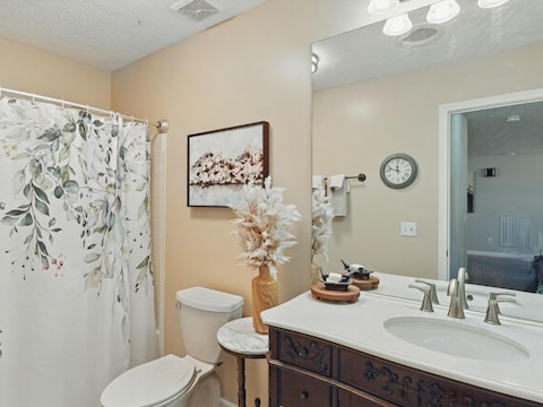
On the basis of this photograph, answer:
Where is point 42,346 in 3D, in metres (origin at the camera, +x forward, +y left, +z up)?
(1.71, 1.27, -0.79)

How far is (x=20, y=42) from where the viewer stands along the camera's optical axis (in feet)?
6.88

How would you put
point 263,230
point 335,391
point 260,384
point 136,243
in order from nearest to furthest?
point 335,391, point 263,230, point 260,384, point 136,243

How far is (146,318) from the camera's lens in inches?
85.0

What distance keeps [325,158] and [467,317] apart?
0.85 m

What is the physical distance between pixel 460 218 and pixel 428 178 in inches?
7.9

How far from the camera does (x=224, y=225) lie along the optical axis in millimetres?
1940

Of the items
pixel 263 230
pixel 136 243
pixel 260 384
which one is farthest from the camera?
pixel 136 243

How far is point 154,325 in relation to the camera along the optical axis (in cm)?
221

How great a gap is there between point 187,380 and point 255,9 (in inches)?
78.1

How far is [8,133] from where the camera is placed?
1.60 m

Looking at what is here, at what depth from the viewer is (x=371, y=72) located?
1.51 metres

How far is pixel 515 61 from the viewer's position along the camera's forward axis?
1.23 metres

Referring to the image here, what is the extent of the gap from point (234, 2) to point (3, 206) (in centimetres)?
162

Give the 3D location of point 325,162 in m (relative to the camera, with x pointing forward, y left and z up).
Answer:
(1.59, -0.25, 0.20)

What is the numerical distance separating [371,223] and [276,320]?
64 centimetres

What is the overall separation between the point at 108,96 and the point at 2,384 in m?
2.13

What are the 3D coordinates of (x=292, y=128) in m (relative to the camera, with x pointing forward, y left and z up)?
(1.67, -0.10, 0.39)

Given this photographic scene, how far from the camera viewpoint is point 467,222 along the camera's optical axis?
131cm

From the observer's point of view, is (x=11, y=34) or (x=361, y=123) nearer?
(x=361, y=123)

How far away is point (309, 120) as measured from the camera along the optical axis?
1622 mm

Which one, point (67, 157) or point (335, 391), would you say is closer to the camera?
point (335, 391)

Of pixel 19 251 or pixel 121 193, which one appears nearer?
pixel 19 251
